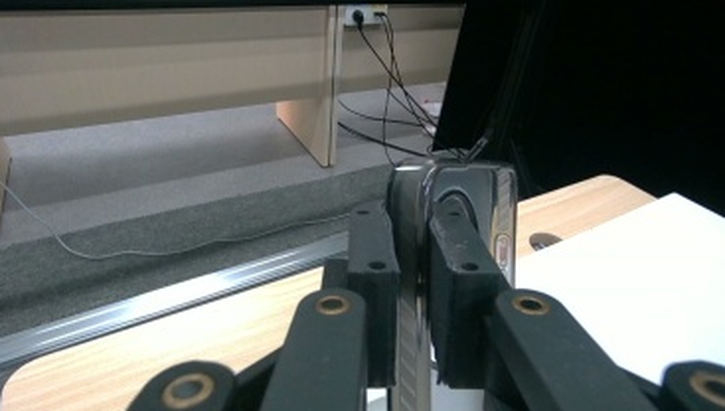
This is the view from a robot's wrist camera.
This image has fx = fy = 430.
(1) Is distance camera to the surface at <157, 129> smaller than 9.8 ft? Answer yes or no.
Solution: yes
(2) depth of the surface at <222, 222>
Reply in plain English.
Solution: The surface at <222, 222> appears at a camera distance of 5 ft.
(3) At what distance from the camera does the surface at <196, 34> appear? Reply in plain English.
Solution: The scene depth at the surface at <196, 34> is 5 ft.
